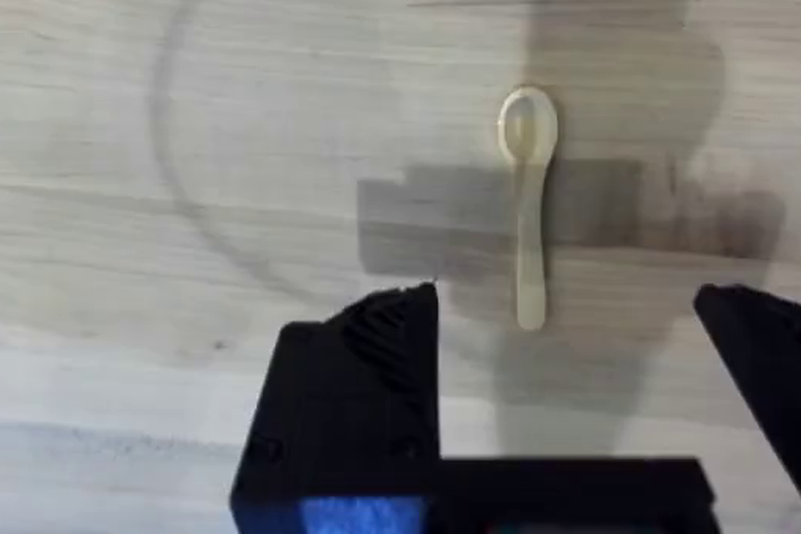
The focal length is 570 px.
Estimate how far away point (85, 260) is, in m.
0.278
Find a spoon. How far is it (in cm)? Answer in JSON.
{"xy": [529, 119], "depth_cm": 24.0}
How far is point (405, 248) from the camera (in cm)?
26.6
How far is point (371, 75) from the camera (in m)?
0.238
